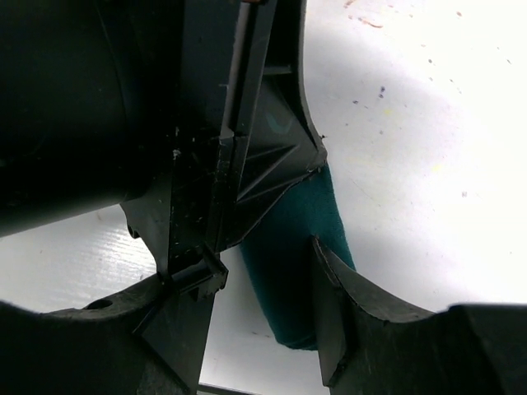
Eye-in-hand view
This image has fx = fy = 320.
Along the approach direction, how far must the gripper still advance to reach the dark teal sock? In cm, please.
Answer:
1.4 centimetres
Would a move to the left bring the gripper in line with the dark teal sock? (Y/N)
Answer:
N
